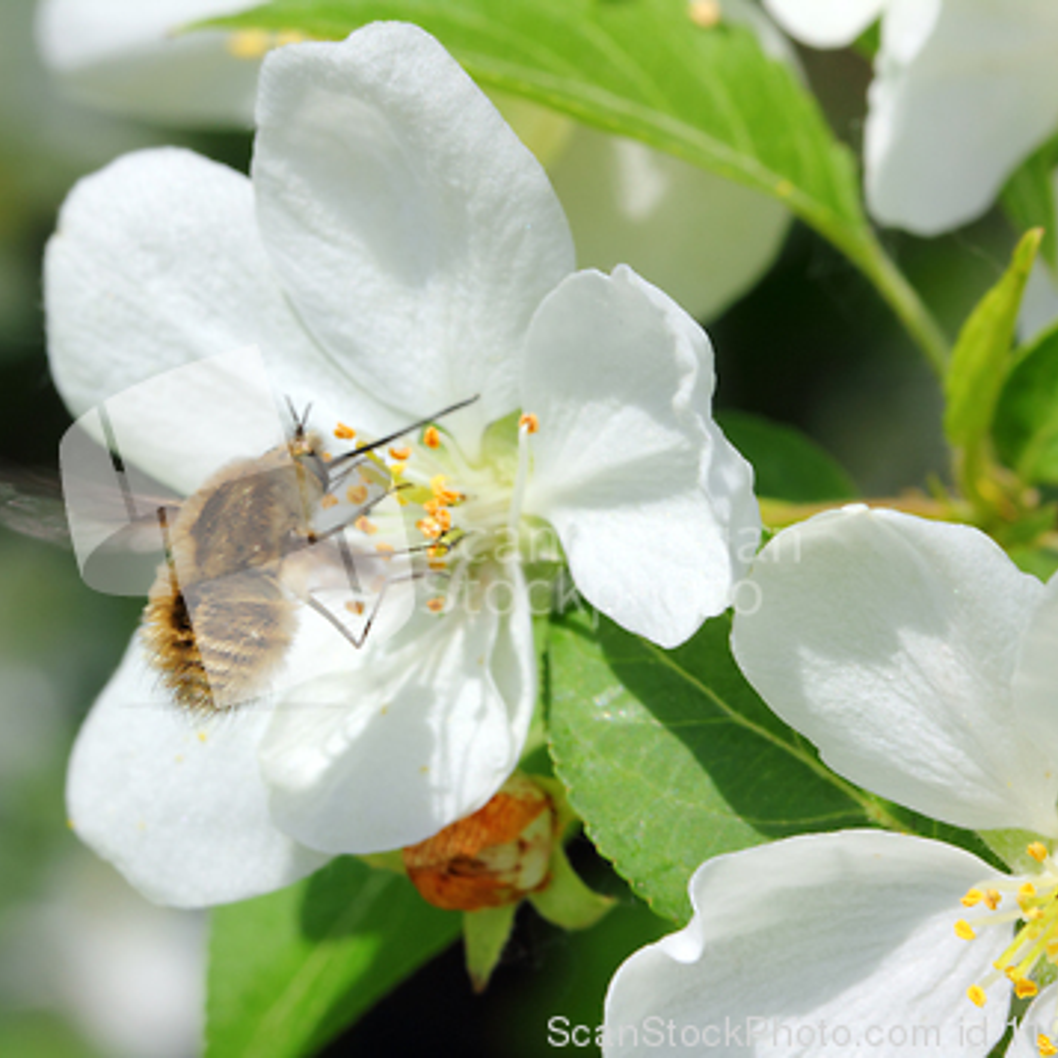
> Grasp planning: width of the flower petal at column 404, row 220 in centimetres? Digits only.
1.3
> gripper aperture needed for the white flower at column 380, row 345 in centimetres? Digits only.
3.8
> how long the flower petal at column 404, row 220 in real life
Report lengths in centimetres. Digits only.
1.9
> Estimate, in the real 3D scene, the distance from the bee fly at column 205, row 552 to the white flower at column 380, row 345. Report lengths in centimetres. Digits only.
1.4
